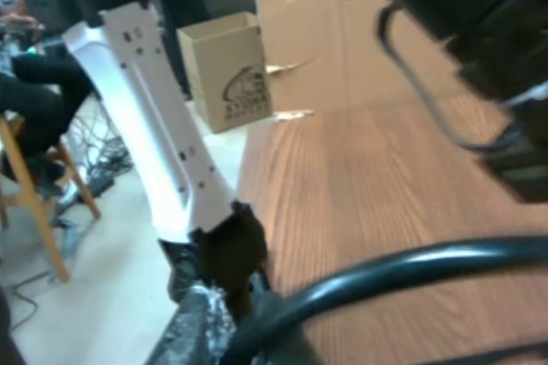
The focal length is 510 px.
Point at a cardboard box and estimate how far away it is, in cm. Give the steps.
Position in the image: (226, 69)
Opposite edges: (215, 20), (241, 124)
Size in pixels = √((241 − 215)² + (124 − 20)²) = 107 px
Actual size ≈ 68.4 cm
Depth = focal length × actual size / size in pixels = 510 × 68.4 / 107 = 326.0 cm
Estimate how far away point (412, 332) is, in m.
0.501
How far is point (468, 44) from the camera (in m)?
0.195
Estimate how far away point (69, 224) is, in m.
2.382
